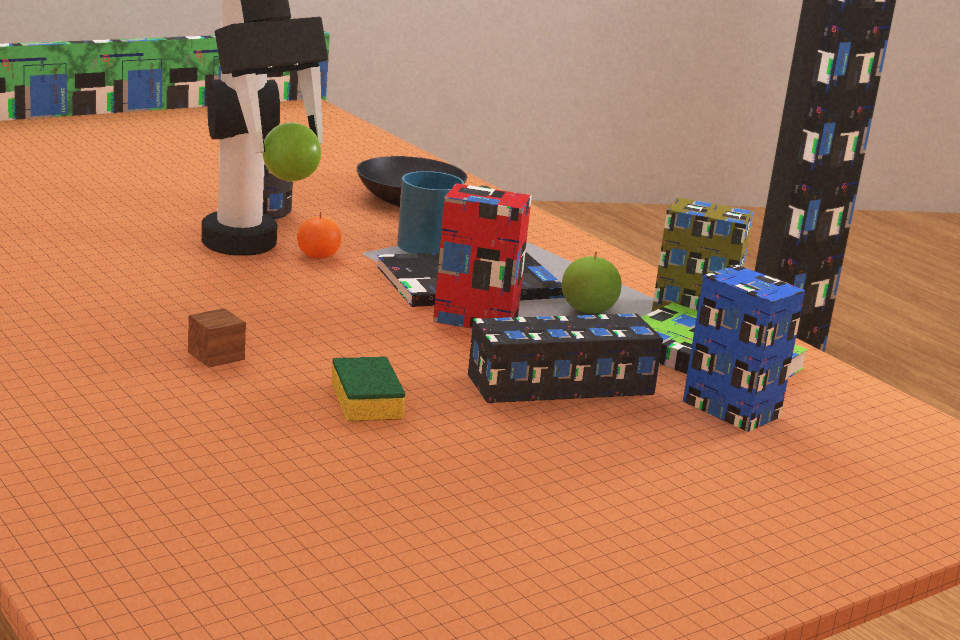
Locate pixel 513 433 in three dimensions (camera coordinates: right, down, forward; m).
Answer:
(0.037, 0.125, 1.578)

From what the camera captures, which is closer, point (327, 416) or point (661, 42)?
point (327, 416)

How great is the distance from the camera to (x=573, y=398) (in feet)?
5.493

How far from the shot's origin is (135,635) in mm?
1173

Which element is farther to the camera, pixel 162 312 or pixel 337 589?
pixel 162 312

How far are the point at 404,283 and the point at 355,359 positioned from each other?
301mm

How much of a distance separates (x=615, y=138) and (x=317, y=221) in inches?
117.34

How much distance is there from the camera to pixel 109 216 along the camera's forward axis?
2.107m

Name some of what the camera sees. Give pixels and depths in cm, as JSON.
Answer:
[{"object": "mug", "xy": [423, 210], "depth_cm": 205.2}]

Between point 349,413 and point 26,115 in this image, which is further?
point 26,115

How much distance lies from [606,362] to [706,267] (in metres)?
0.299

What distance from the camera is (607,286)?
189.0cm

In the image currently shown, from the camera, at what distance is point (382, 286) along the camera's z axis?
1950mm

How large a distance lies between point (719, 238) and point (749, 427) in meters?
0.334

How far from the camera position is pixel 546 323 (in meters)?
1.687

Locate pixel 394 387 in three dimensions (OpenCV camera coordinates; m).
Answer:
(-0.095, 0.075, 1.581)

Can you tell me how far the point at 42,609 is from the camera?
3.918 ft

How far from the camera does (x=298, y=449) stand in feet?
4.908
